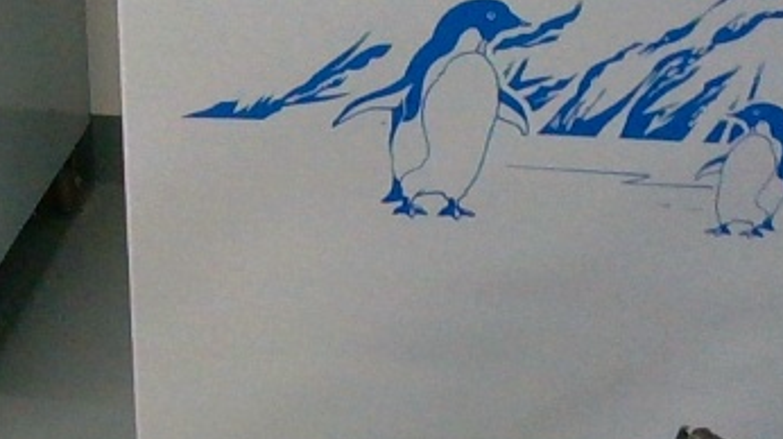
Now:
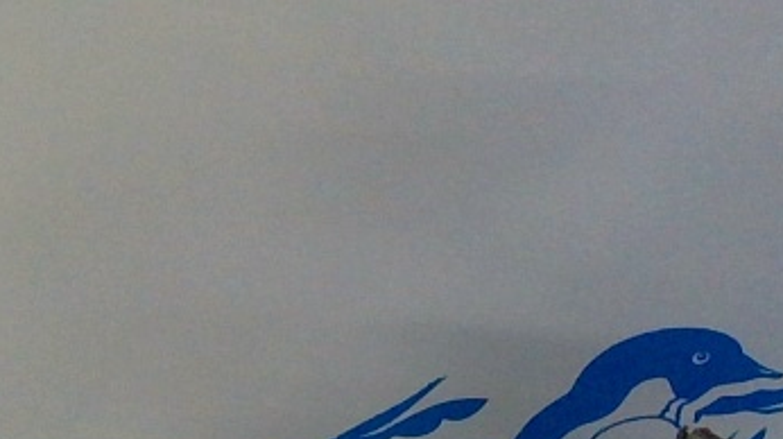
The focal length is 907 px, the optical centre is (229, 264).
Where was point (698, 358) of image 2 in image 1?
moved
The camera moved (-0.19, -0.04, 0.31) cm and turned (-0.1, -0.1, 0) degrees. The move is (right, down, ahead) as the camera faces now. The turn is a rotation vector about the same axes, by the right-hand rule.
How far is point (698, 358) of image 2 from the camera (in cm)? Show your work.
Same point in image 1: it moved, so can't triangulate
Estimated depth ≈ 21.2 cm
